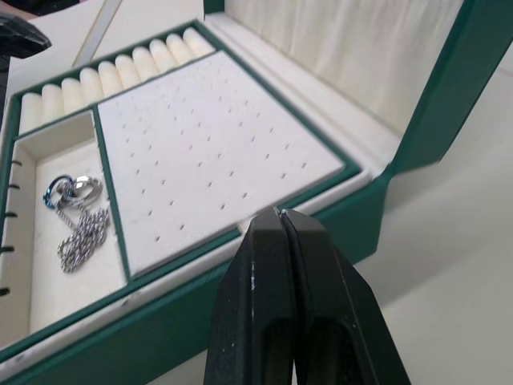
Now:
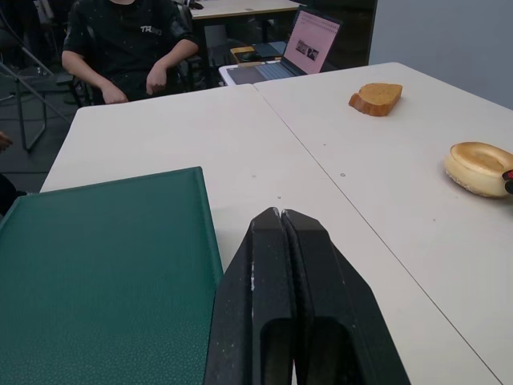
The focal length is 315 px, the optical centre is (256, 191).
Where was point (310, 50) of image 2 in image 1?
out of view
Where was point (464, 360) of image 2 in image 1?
out of view
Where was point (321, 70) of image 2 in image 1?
out of view
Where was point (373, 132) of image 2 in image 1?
out of view
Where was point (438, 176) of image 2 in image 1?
out of view
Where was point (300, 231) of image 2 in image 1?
on the gripper
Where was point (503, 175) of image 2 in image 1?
out of view
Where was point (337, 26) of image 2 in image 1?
out of view
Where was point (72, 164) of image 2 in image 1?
[30, 77]
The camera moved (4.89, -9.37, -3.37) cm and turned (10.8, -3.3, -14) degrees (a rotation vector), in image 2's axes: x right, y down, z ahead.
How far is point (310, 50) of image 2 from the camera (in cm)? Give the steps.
In image 1: out of view, so can't triangulate
Depth: about 108.4 cm
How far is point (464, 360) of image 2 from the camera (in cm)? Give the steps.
In image 1: out of view, so can't triangulate
Depth: about 22.7 cm
